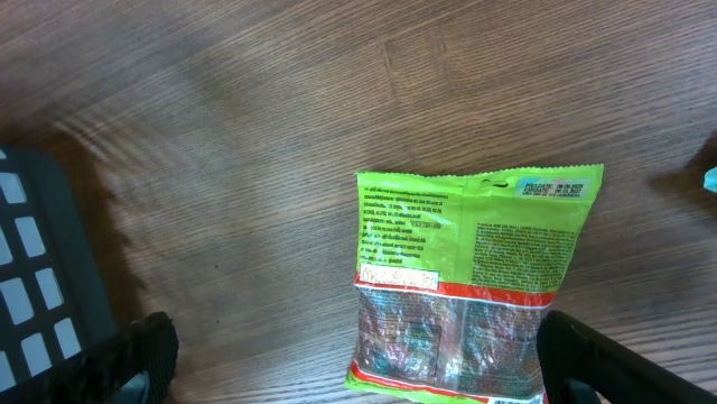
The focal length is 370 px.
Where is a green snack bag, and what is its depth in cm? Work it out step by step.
Location: (468, 237)
Endpoints: (356, 275), (558, 286)
Apparent span = sqrt((558 - 356)**2 + (286 - 275)**2) = 202 px
Actual span ~ 12.2 cm
Distance from the camera = focal length * actual span / apparent span = 370 * 12.2 / 202 = 22.3 cm
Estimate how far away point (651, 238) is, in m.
0.233
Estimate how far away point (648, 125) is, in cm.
22.5
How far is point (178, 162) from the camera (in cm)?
27.2
